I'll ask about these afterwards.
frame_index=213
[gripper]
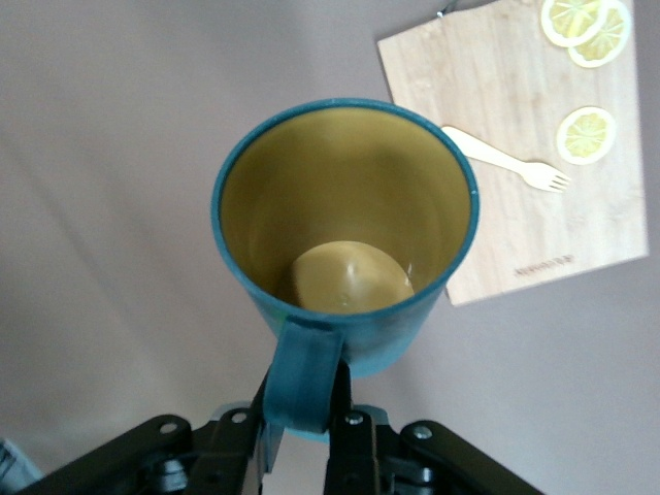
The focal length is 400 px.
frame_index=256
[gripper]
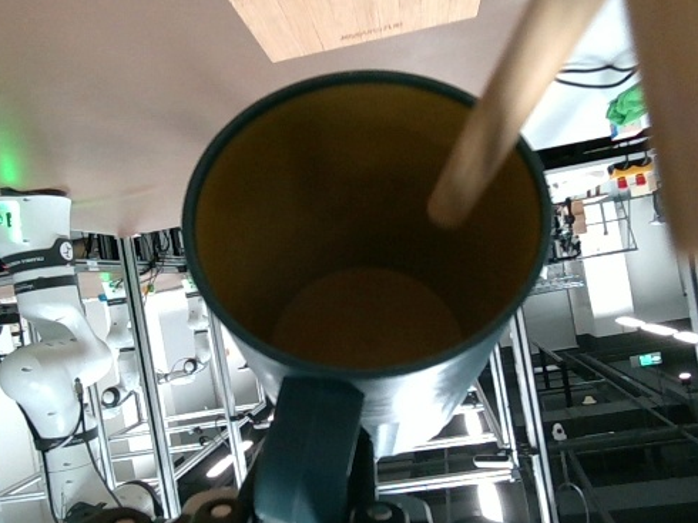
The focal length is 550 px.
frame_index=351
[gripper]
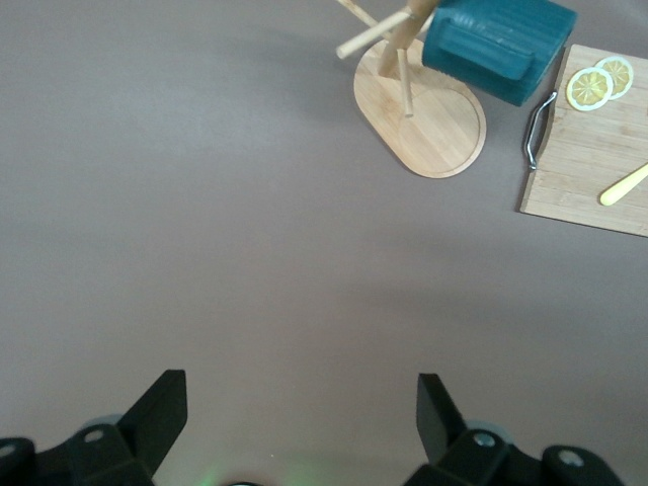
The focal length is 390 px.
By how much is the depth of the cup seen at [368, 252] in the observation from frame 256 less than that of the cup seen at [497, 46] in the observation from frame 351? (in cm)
8.6cm.
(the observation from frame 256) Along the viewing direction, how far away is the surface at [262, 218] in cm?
16.3cm.
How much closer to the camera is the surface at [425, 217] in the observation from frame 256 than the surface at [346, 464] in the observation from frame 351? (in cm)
50.0cm.
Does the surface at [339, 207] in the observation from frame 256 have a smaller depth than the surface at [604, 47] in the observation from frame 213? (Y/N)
Y.
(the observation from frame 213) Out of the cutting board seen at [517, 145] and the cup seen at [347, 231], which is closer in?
The cup.
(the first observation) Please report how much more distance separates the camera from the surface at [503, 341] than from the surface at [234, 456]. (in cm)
45.7cm.
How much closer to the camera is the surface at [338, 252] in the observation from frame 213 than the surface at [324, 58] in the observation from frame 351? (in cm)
34.4cm.
